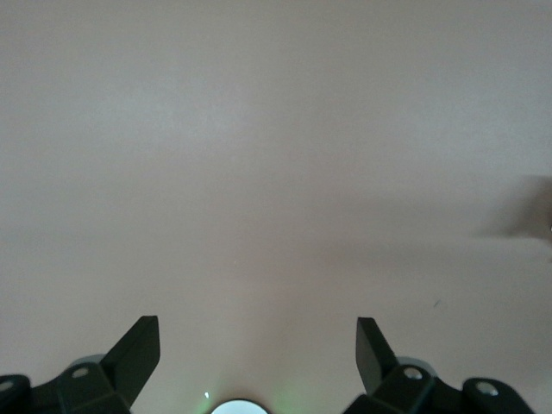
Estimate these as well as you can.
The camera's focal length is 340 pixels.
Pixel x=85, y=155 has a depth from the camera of twenty-five inches.
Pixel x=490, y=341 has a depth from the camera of twenty-seven inches.
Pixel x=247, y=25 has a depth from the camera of twenty-three inches.
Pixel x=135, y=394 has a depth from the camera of five inches.
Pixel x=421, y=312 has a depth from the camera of twenty-seven inches.
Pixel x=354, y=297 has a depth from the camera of twenty-six inches.
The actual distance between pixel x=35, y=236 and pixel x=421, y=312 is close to thirty-one inches.
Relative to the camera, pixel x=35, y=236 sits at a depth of twenty-six inches.
